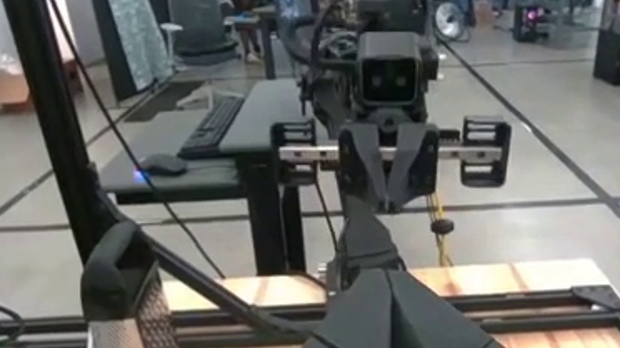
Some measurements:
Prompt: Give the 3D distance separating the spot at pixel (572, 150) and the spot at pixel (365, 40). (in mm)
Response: 3724 millimetres or so.

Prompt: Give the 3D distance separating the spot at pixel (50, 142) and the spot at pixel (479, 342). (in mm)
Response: 691 millimetres or so.

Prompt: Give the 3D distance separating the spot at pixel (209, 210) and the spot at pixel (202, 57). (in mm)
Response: 2289 millimetres or so.

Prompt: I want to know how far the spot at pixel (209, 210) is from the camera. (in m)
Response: 3.196 metres or so.

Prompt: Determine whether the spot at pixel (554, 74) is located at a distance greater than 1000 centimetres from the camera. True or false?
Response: False

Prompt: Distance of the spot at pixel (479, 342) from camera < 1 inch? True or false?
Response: False

